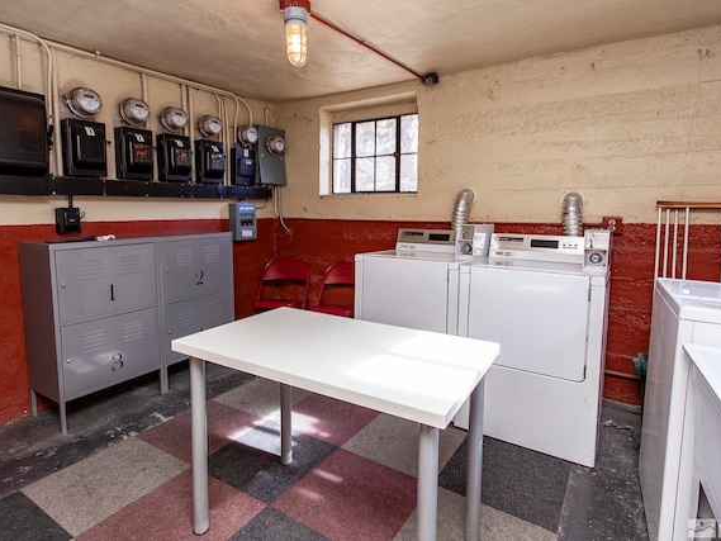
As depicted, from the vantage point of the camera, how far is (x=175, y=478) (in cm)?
224

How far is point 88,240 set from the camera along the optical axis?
9.43 feet

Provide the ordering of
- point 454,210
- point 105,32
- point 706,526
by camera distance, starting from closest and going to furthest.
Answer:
point 706,526, point 105,32, point 454,210

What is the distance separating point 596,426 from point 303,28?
2.59m

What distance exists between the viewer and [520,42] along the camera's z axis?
2.84 meters

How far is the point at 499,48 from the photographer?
2.95 metres

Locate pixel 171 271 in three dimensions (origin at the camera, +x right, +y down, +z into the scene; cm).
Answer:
(-143, 1, 331)

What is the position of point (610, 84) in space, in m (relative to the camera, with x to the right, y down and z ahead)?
(1.66, -1.24, 2.90)

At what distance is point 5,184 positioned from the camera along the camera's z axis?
261 cm

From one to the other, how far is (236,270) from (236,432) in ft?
6.31

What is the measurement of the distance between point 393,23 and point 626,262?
2184mm

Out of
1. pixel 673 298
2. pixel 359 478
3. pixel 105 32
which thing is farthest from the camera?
pixel 105 32

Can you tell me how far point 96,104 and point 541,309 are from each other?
10.4 ft

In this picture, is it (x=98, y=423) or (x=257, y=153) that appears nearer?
(x=98, y=423)

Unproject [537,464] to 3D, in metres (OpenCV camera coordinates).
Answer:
(0.98, 1.07, 2.41)

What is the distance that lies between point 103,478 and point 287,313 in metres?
1.26

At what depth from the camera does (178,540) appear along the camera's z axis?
5.99 feet

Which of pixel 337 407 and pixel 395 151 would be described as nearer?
pixel 337 407

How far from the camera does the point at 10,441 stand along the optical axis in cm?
260

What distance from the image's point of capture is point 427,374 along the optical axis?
147cm

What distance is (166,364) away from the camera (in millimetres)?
3272

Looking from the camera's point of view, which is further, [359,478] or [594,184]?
[594,184]

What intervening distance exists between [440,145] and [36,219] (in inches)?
117
